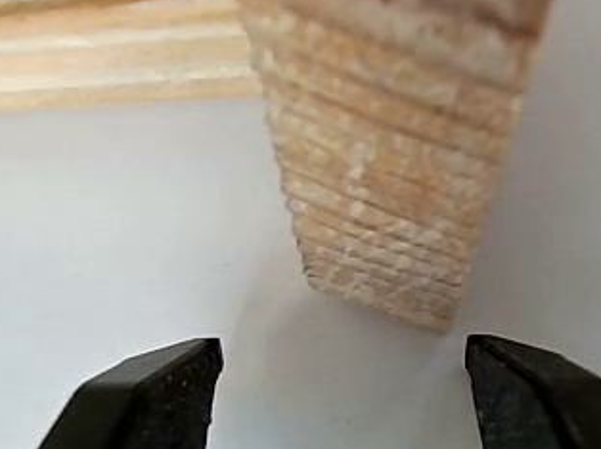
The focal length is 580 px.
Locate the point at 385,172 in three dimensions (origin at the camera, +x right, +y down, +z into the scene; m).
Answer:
(0.010, -0.006, 0.071)

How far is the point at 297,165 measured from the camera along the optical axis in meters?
0.075

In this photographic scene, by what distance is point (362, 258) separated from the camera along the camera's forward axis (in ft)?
0.295

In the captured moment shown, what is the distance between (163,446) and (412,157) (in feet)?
0.158

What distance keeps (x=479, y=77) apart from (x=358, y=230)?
0.099 ft

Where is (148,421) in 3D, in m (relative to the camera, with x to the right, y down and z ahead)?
(-0.019, 0.024, 0.069)

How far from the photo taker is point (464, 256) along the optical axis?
0.081 meters

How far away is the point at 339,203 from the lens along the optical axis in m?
0.079

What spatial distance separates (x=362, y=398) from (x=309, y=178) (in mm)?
45

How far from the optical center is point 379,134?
6.7cm

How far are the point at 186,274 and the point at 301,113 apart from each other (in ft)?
0.204

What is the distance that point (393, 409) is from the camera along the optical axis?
9.9cm

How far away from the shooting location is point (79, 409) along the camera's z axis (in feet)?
0.218

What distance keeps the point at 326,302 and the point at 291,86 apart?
55 millimetres

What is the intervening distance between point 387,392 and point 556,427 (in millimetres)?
41

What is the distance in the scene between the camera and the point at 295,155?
74 mm

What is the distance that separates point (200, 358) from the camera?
0.081 metres

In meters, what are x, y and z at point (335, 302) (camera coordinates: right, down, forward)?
(0.007, 0.015, 0.111)
